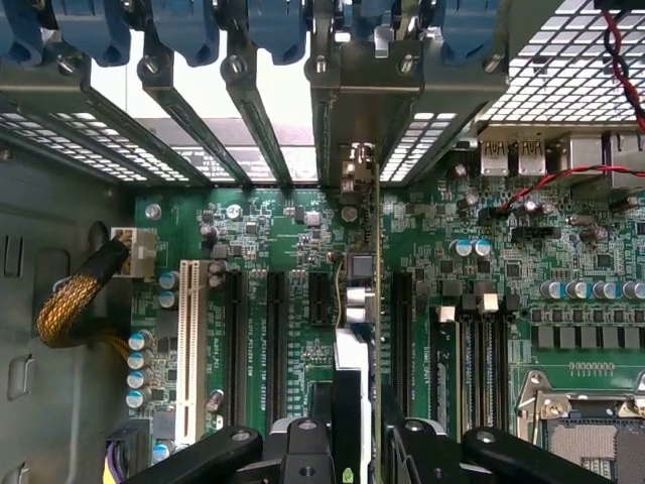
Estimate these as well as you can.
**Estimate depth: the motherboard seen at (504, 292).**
19.8 centimetres.

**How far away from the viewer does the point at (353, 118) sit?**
11.2 centimetres.

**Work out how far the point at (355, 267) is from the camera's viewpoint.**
14.1 centimetres.

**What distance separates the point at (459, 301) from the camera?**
19.8 centimetres.

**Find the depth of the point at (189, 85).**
10.0 centimetres.

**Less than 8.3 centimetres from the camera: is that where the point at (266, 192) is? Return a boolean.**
False

